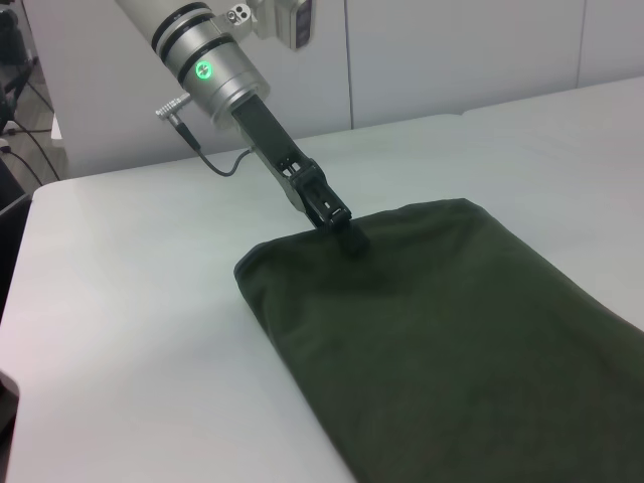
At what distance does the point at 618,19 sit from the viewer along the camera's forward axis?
92.9 cm

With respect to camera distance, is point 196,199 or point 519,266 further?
point 196,199

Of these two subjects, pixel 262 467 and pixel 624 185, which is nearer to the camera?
pixel 262 467

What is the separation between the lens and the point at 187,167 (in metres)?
0.80

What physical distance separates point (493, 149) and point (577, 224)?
222 millimetres

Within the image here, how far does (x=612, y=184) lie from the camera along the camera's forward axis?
630 millimetres

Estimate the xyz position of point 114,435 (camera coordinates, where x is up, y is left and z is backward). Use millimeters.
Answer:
(-119, 133, -382)

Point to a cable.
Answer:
(225, 174)

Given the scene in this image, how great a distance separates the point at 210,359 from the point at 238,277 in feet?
0.33

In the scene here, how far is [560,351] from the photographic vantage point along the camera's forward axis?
0.40m

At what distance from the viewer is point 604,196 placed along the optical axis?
0.61 meters

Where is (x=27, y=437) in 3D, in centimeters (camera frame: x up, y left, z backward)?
(-12.2, 18.9, -38.7)

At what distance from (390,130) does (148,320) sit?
0.49m

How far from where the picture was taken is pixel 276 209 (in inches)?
25.86

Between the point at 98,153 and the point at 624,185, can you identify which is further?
the point at 98,153

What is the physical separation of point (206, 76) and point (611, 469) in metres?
0.38

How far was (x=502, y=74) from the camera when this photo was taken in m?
0.92

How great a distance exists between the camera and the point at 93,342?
1.539 ft
